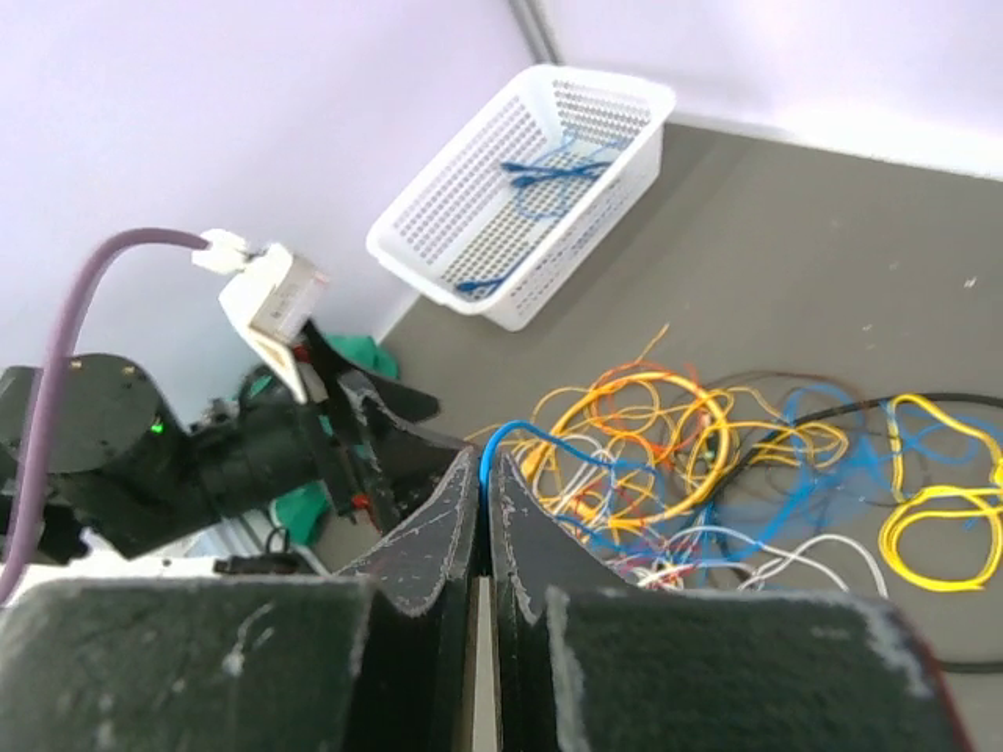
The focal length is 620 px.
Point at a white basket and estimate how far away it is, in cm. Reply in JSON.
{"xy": [458, 226], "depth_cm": 85.1}
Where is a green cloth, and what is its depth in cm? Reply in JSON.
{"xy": [301, 508], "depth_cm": 69.9}
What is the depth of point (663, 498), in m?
0.553
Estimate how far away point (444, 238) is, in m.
0.846
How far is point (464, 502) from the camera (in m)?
0.107
